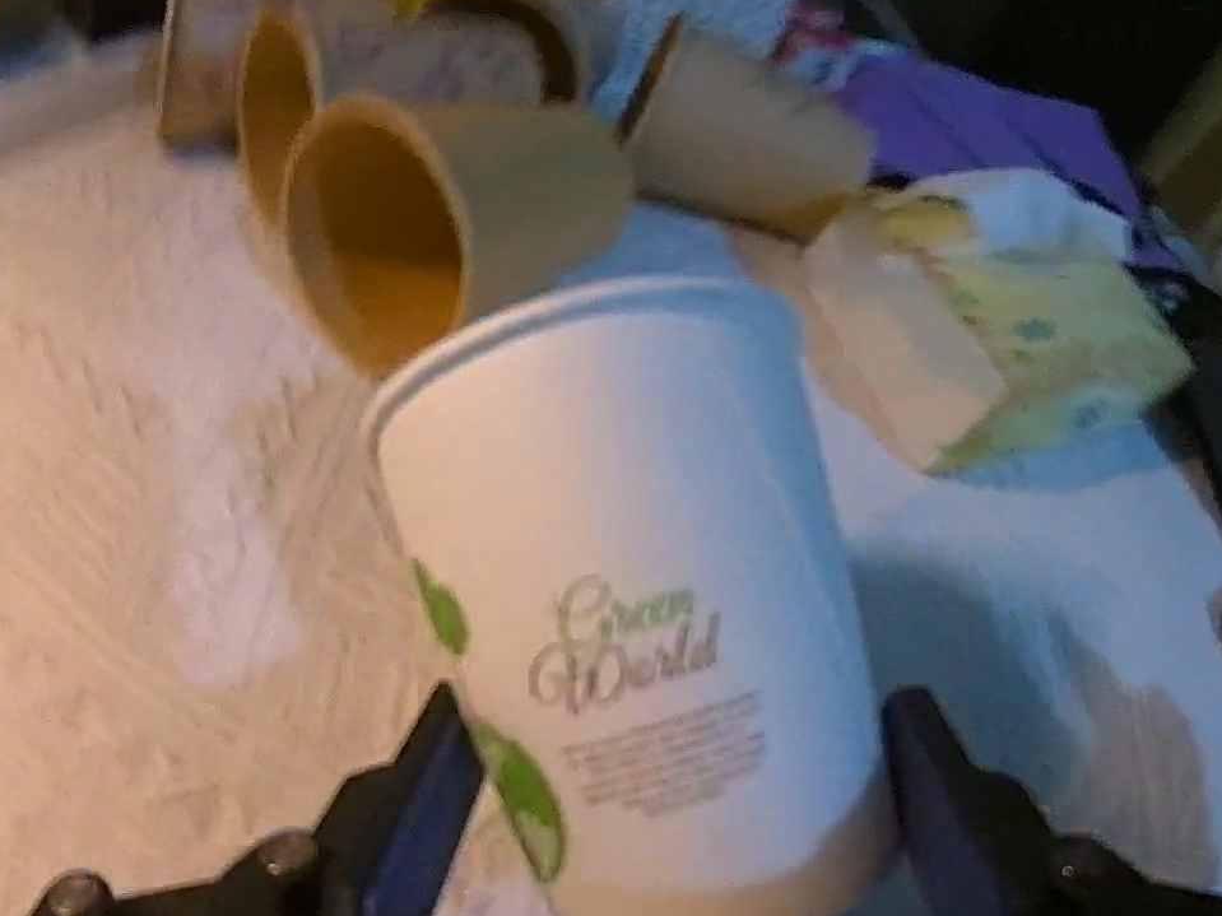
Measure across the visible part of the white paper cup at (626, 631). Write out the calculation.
True size: about 5.4 cm
Edges: (458, 684), (847, 563)
Size in the image = sqrt((847 - 458)^2 + (684 - 563)^2) = 407 px
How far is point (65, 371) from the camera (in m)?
0.157
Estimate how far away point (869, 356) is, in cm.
23.6
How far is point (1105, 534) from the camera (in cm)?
24.3
